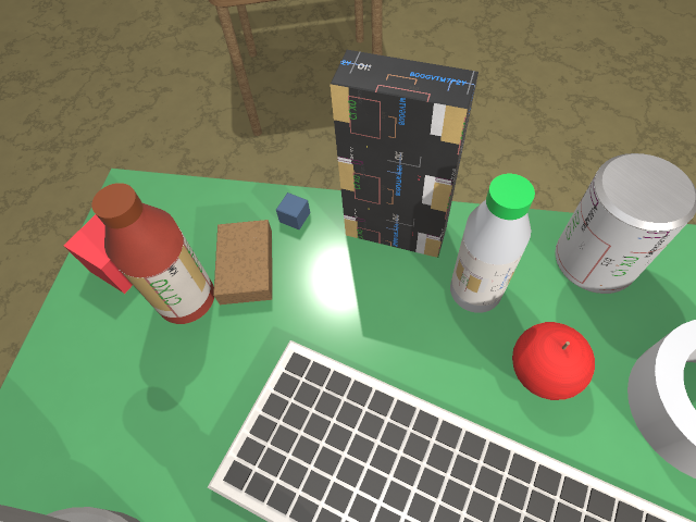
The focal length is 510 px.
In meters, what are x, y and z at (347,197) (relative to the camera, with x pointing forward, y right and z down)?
(0.449, 0.000, -0.056)

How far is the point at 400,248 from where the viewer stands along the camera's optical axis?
0.49 meters

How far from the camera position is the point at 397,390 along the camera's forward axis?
41.1 cm

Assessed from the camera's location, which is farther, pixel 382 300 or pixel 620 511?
pixel 382 300

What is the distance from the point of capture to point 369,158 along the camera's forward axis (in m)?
0.40

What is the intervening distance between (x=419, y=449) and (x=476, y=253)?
154 mm

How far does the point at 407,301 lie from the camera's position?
46.6cm

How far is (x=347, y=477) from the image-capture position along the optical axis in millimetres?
378

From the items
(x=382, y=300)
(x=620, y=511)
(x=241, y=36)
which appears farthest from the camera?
(x=241, y=36)

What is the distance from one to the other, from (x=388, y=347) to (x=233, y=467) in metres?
0.16

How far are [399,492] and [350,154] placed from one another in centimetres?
25.6

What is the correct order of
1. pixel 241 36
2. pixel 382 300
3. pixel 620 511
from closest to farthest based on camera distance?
pixel 620 511 < pixel 382 300 < pixel 241 36

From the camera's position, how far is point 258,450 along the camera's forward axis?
0.39 m

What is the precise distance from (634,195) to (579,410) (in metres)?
0.17

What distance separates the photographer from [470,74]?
13.38 inches

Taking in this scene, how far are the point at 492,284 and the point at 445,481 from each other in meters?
0.15

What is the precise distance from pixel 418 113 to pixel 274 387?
0.24 meters

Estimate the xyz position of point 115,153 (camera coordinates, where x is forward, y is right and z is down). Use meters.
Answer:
(1.583, -0.723, -0.334)

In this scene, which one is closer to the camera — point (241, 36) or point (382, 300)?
point (382, 300)

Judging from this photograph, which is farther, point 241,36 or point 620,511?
point 241,36

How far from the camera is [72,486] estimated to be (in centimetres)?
40.1

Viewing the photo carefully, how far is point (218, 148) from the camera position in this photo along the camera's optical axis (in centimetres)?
157.2

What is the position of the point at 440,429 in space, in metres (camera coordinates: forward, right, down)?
(0.392, 0.072, 0.130)
